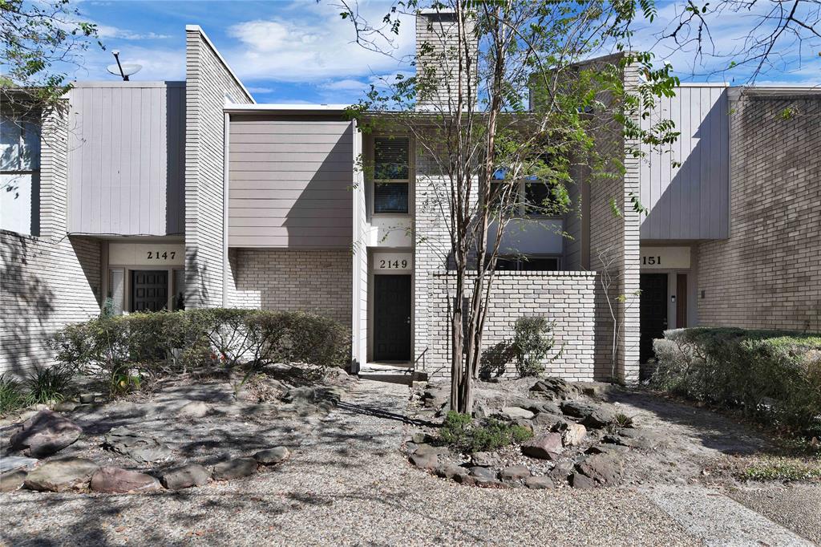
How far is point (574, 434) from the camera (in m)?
5.859
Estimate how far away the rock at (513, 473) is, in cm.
473.8
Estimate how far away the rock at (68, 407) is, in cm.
686.5
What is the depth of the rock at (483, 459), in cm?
521.9
